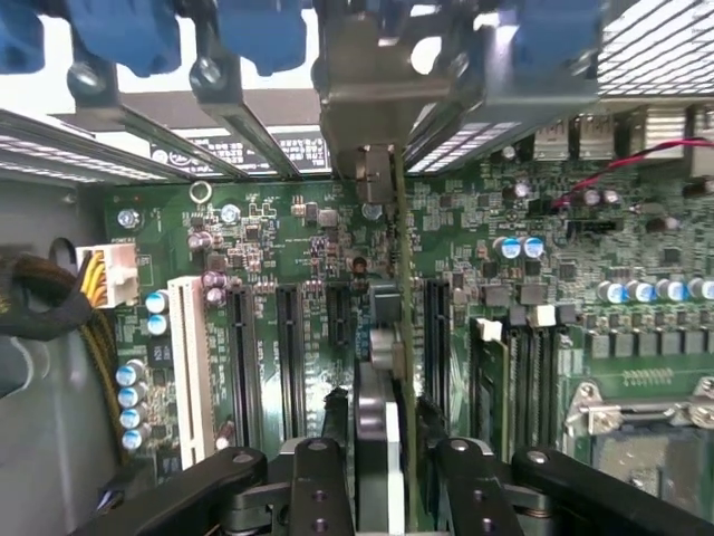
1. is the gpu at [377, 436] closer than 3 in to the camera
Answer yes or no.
No
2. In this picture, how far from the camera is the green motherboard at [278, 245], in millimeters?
182 mm from the camera.
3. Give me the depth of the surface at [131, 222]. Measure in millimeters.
About 177 mm from the camera.
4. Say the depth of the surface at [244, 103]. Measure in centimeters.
Depth: 7.6 cm.
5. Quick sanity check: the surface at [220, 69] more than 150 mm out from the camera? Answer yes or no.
No
